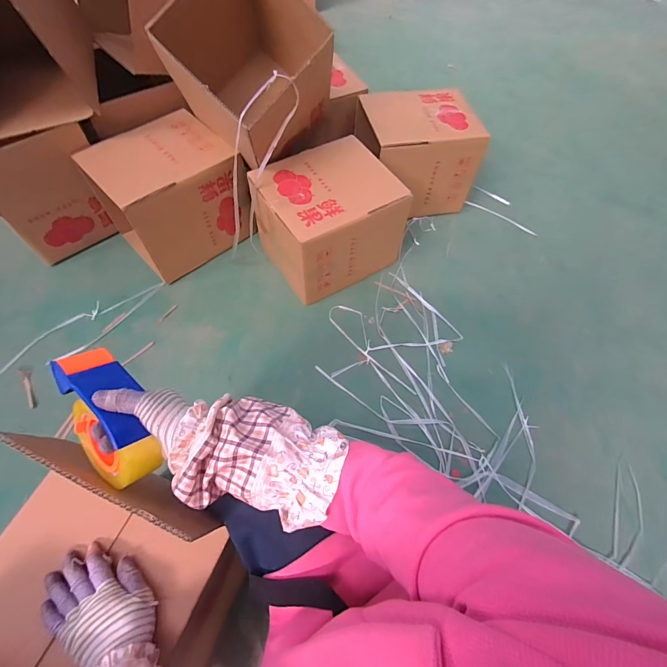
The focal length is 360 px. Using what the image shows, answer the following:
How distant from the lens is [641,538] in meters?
0.86

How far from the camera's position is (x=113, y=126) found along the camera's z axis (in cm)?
105.2

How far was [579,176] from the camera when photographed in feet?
5.04

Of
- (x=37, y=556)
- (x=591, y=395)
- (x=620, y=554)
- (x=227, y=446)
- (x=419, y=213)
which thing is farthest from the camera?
(x=419, y=213)

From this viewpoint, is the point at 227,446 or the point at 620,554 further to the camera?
the point at 620,554

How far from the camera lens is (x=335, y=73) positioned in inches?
49.31

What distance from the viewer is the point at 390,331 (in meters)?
1.11

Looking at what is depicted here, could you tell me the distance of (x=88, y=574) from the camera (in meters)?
0.47

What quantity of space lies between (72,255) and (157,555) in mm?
1056

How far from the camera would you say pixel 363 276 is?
3.842 feet

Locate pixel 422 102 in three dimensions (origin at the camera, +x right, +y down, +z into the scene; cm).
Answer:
(29.1, -75.3, 119.7)

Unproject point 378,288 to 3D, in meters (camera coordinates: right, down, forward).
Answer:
(0.145, -0.143, 1.172)

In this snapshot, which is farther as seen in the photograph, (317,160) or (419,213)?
(419,213)

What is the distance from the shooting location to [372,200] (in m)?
0.98

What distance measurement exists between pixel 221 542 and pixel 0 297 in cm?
106.9

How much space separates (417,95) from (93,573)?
1448mm

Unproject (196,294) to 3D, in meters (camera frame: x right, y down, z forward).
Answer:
(-0.427, -0.119, 1.144)

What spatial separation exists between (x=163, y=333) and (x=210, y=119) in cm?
65.3

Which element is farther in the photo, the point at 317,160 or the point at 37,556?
the point at 317,160

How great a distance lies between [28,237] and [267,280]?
0.68m

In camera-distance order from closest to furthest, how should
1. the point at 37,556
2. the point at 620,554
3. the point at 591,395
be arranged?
the point at 37,556 < the point at 620,554 < the point at 591,395

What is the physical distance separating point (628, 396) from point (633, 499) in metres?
0.28

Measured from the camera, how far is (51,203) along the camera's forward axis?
107.0 centimetres
